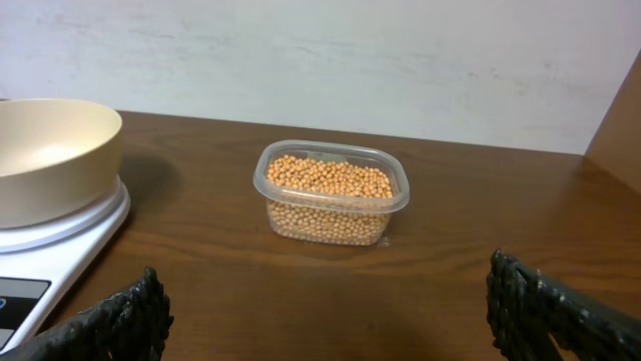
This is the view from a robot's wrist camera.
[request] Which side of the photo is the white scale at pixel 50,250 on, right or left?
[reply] left
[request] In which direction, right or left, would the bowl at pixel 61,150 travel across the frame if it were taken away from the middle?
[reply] left
